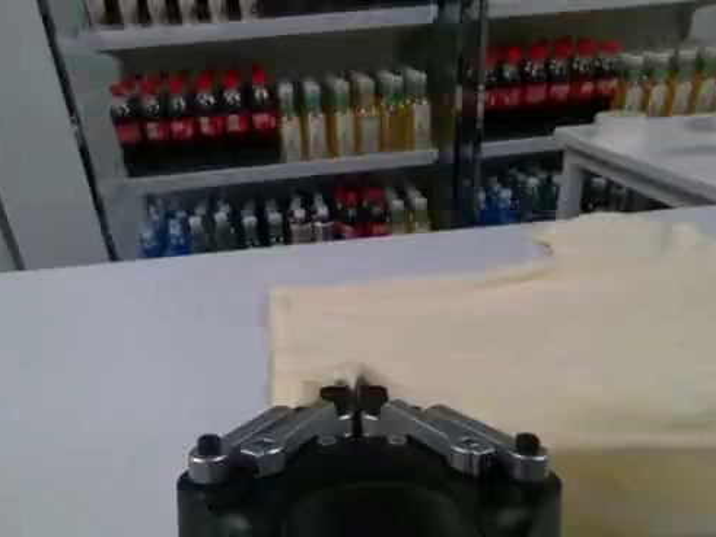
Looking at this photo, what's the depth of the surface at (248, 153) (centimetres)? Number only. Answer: 131.9
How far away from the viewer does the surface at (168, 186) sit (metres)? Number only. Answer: 1.256
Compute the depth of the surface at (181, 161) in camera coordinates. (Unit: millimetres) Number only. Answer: 1285
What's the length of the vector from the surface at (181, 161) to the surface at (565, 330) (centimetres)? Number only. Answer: 113.3
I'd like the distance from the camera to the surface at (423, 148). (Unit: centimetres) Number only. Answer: 137.2
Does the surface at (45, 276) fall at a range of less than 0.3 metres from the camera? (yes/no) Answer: no
